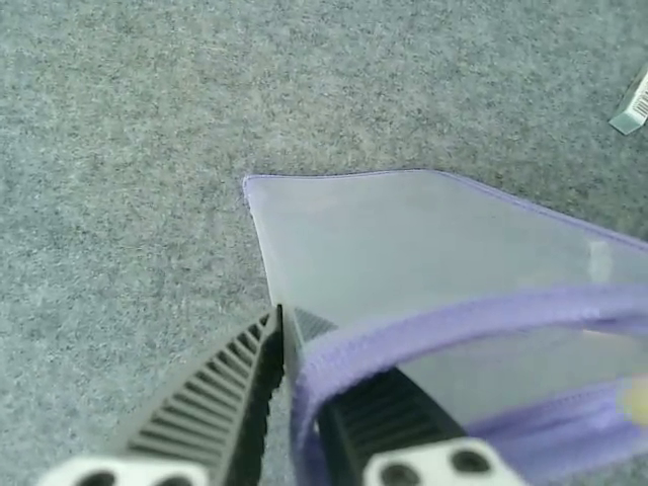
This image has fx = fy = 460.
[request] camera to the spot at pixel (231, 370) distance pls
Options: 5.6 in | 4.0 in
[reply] 4.0 in
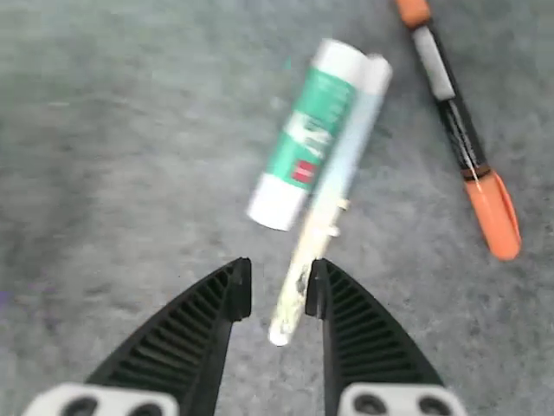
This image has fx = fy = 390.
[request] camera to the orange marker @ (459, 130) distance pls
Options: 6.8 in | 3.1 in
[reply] 6.8 in
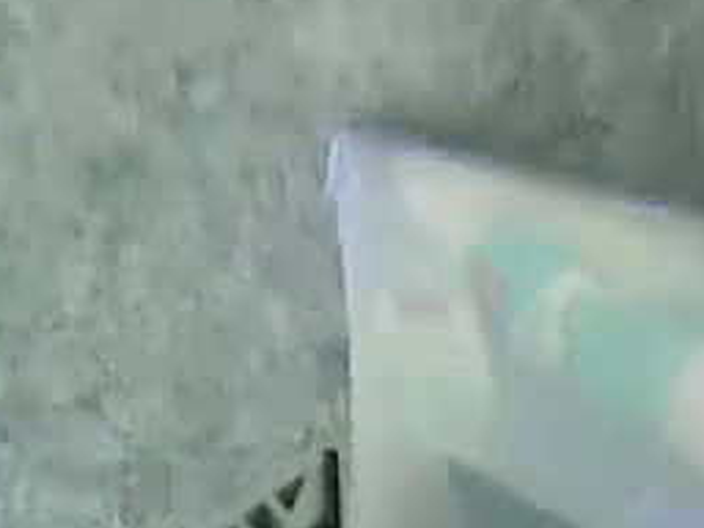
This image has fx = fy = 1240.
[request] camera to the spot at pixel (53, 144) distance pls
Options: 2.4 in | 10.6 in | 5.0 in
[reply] 10.6 in
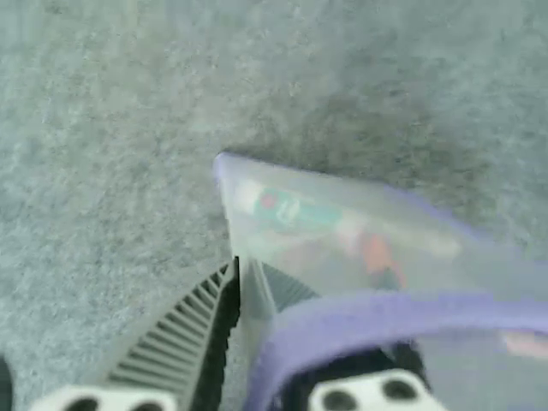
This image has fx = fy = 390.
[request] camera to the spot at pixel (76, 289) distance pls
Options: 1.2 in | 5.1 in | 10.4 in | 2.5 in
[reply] 10.4 in
